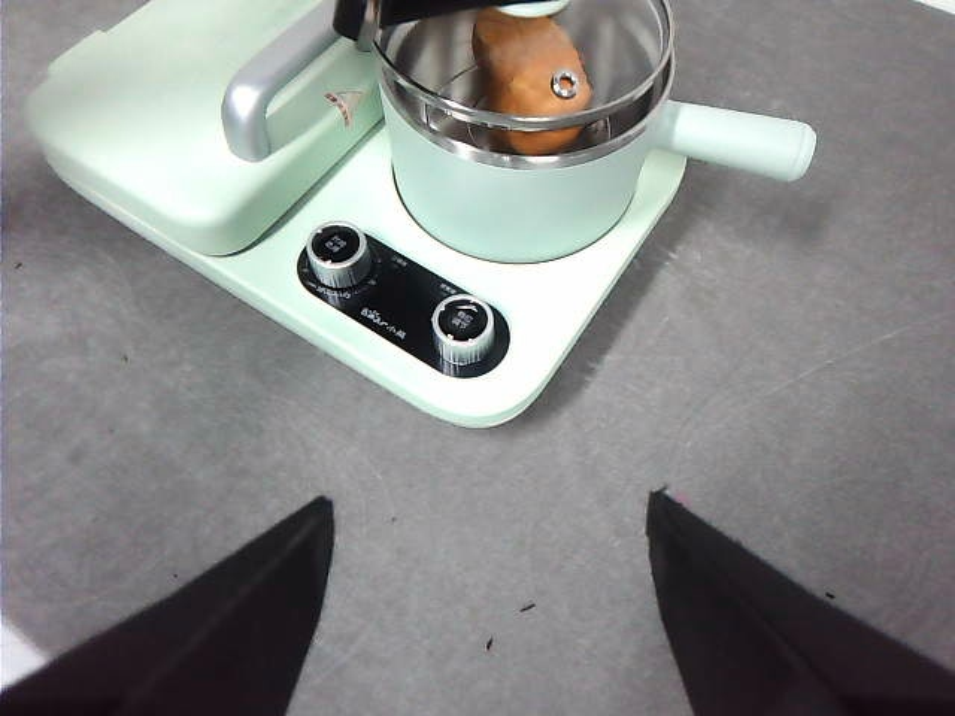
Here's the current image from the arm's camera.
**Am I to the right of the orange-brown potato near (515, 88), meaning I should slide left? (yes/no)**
no

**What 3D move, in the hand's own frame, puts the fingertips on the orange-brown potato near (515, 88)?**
right 1.3 centimeters / up 7.5 centimeters / forward 27.3 centimeters

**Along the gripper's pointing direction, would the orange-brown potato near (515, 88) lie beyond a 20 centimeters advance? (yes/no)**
yes

